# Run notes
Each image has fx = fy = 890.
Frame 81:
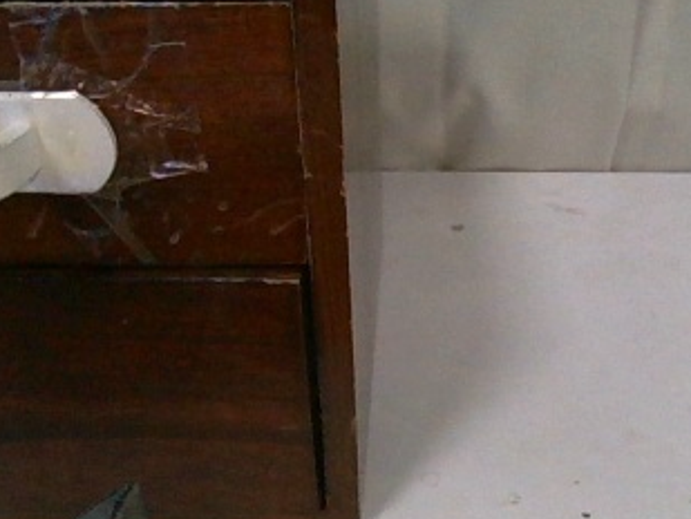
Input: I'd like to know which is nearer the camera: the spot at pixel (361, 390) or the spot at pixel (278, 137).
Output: spot at pixel (278, 137)
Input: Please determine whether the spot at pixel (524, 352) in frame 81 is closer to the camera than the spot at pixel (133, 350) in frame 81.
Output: No.
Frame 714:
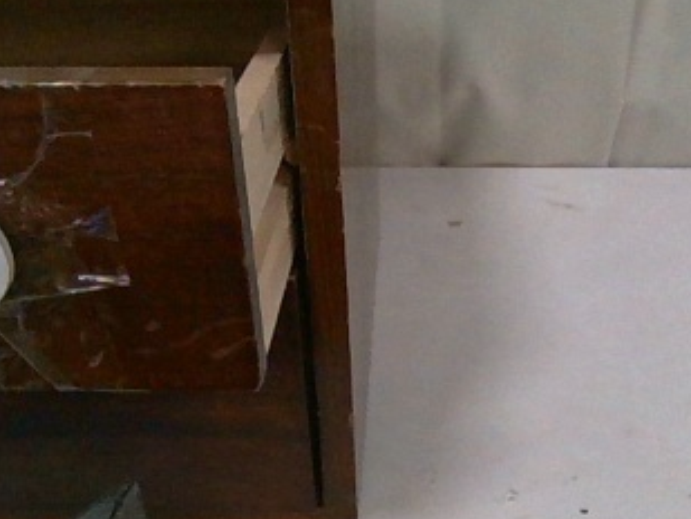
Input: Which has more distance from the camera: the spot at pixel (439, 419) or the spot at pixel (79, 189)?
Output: spot at pixel (439, 419)
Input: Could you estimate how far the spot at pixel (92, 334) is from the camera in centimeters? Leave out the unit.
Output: 21.7
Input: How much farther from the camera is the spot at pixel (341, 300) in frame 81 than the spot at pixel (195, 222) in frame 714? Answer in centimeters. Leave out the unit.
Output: 8.3
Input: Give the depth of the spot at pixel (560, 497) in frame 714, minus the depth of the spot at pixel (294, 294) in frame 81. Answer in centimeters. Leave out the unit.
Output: 7.1
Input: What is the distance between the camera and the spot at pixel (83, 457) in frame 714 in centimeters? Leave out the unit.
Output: 31.7
